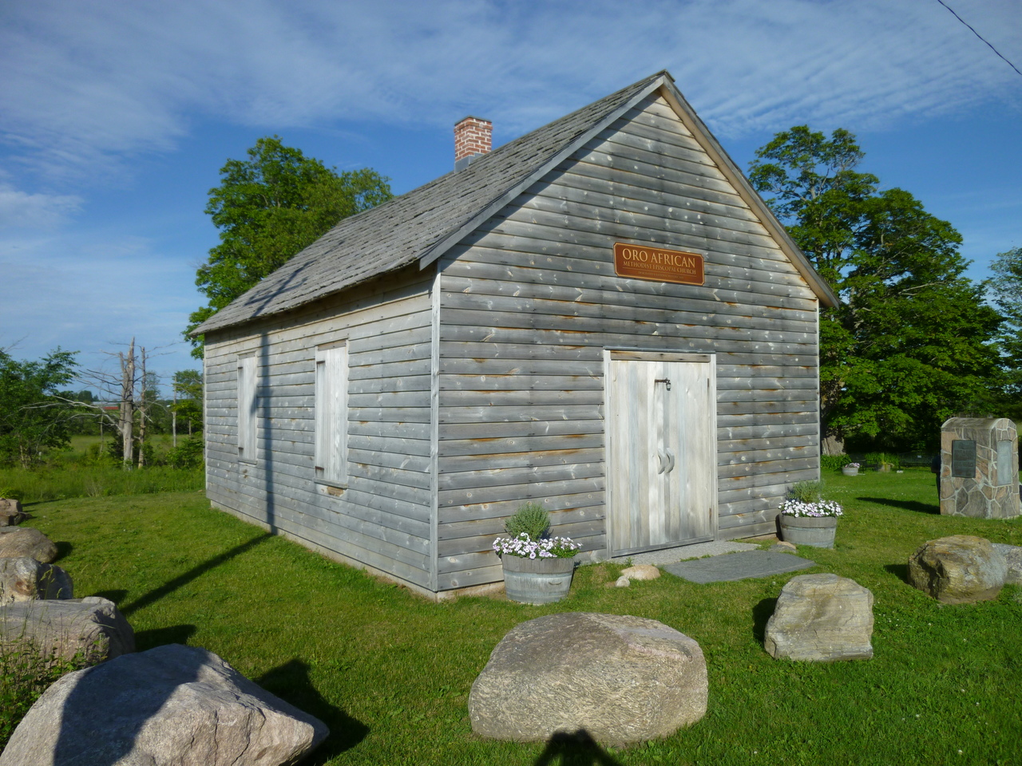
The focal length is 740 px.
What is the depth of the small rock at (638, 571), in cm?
731.2
